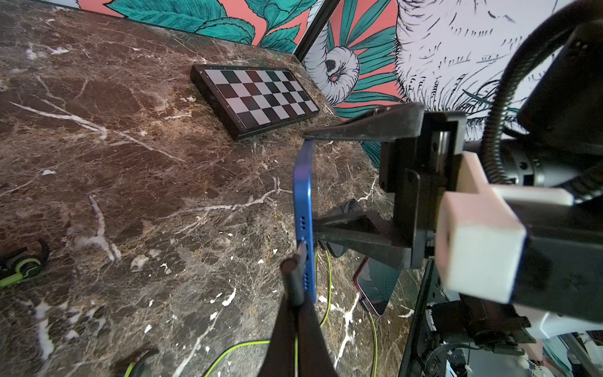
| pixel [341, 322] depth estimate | 32 cm. |
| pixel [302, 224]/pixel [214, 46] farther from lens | Pixel [214, 46]. |
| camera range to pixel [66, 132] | 24 cm. |
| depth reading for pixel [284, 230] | 34 cm. |
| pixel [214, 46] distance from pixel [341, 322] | 57 cm. |
